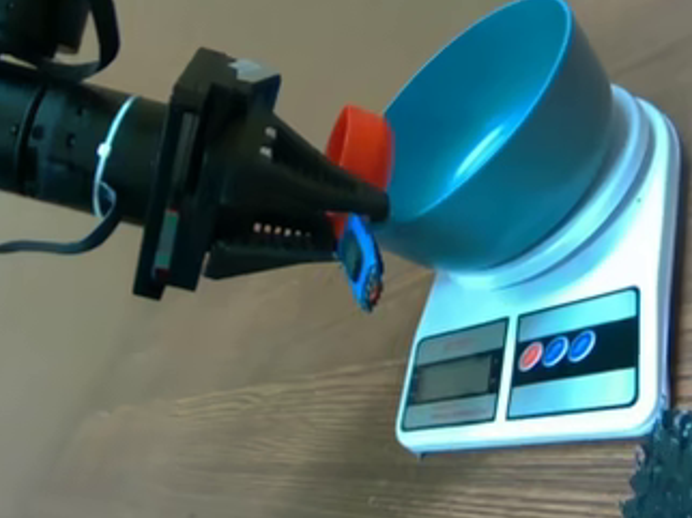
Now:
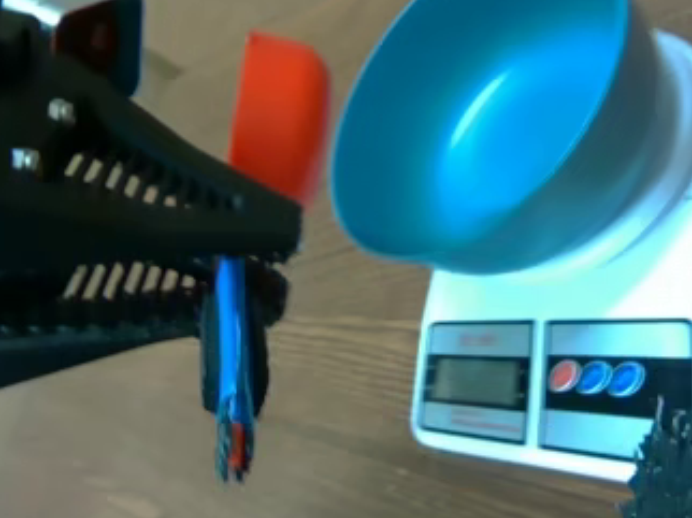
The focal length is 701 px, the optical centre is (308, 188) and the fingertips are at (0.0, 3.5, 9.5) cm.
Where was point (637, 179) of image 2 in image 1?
[592, 179]
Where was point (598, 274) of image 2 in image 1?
[561, 268]
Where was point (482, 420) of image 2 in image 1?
[458, 409]
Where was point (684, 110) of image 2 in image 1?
[632, 132]
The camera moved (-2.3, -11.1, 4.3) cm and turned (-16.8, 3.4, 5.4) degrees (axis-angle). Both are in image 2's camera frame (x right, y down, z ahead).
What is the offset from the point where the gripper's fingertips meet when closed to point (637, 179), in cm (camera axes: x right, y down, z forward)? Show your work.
Same point in image 1: (592, 179)
Lens distortion: small
Without the rotation = (592, 179) rotated by (16.8, -3.4, -5.4) degrees = (546, -57)
Disparity in y = -57 - 179 = -236 px
Pixels from centre = -57 - 188 = -245 px
Depth = (focal length * move down - pixels from centre * move ahead) / disparity = (701 * (-11.1) - (-245) * 4.3) / (-236) = (-7781.1 - (-1053.5)) / (-236) = -6727.6 / (-236) = 28.5 cm
Right of the camera = (x - centre x) * depth / focal length = (637 - 308) * 28.5 / 701 = 13.4 cm
Down from the camera = (y - centre y) * depth / focal length = (179 - 188) * 28.5 / 701 = -0.4 cm
Offset = (right, down, depth) - fingertips = (13.4, -0.4, 28.5) - (0.0, 3.5, 9.5) = (13.4, -3.9, 19.0) cm
Between the fingers? no
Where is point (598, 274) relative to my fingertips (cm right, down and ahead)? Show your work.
Same point in image 1: (561, 268)
Lens distortion: small
Without the rotation = (561, 268) rotated by (16.8, -3.4, -5.4) degrees = (515, 39)
Disparity in y = 39 - 274 = -235 px
Pixels from centre = 39 - 188 = -149 px
Depth = (focal length * move down - pixels from centre * move ahead) / disparity = (701 * (-11.1) - (-149) * 4.3) / (-235) = (-7781.1 - (-640.7)) / (-235) = -7140.4 / (-235) = 30.4 cm
Right of the camera = (x - centre x) * depth / focal length = (598 - 308) * 30.4 / 701 = 12.6 cm
Down from the camera = (y - centre y) * depth / focal length = (274 - 188) * 30.4 / 701 = 3.7 cm
Offset = (right, down, depth) - fingertips = (12.6, 3.7, 30.4) - (0.0, 3.5, 9.5) = (12.6, 0.2, 20.9) cm
Between the fingers? no
